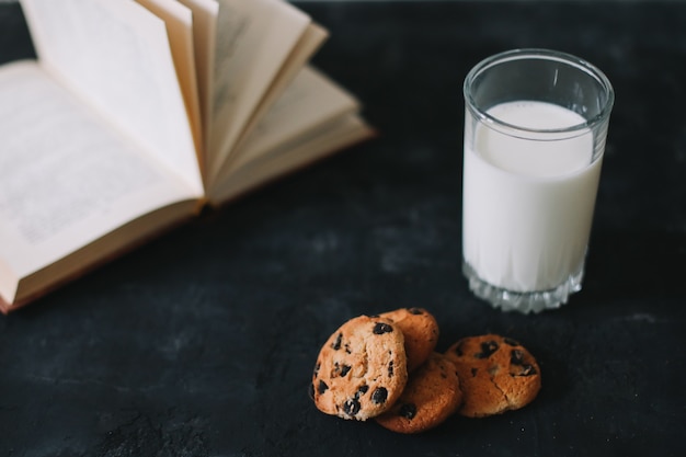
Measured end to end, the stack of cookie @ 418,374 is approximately 10.7 centimetres.
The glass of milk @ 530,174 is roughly 6.7 centimetres across.
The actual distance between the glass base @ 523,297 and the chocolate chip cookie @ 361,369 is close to 11.8 centimetres.
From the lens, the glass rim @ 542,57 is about 66.3 centimetres away.
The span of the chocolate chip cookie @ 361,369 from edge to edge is 5.2 centimetres.
